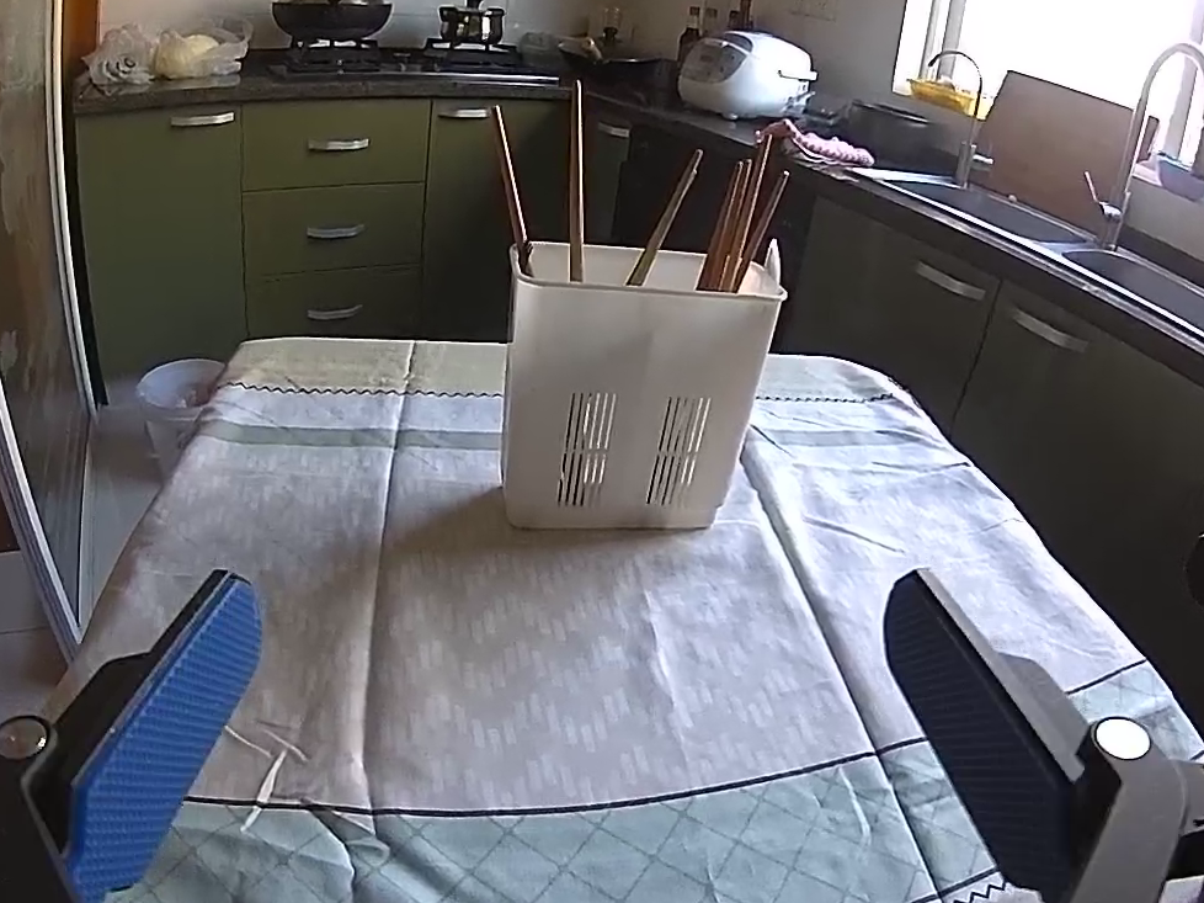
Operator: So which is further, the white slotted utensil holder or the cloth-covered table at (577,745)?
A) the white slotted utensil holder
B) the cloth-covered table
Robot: A
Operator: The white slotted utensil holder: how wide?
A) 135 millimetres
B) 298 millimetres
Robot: A
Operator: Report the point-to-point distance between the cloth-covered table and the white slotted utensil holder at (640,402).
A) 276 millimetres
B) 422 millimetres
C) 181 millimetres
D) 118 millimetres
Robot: C
